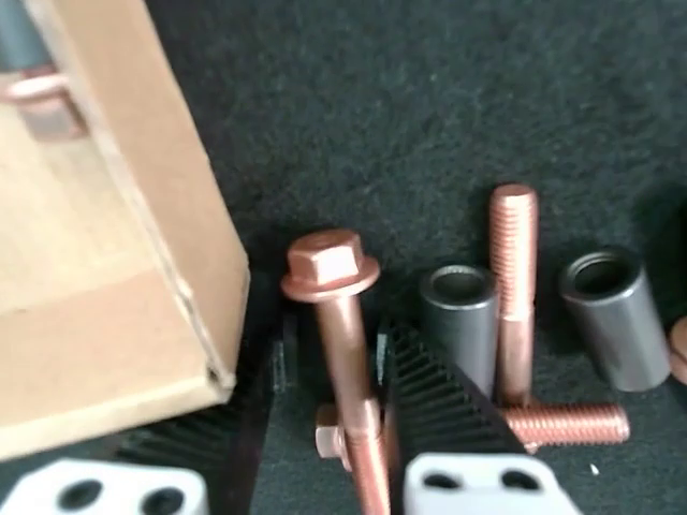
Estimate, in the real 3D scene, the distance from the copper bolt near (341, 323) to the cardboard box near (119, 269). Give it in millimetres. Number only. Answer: 54
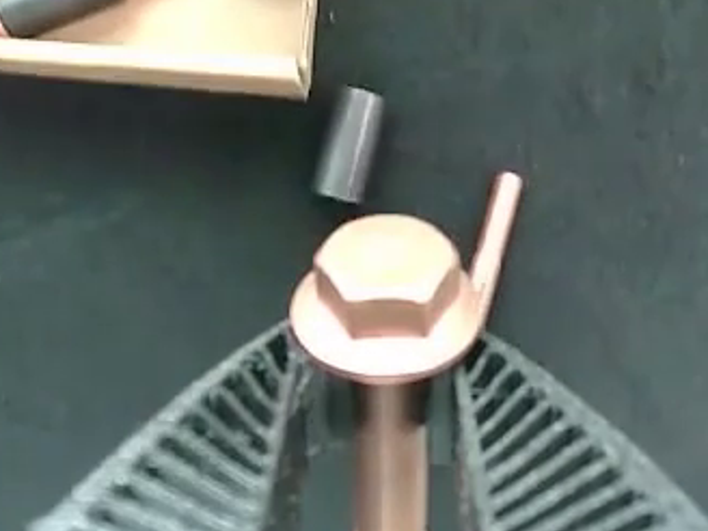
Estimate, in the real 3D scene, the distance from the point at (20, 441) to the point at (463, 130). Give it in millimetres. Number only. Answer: 163
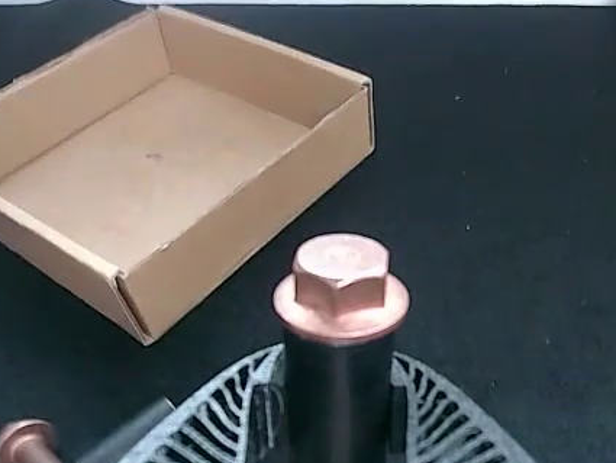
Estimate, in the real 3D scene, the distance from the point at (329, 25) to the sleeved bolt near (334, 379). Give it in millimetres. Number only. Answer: 411
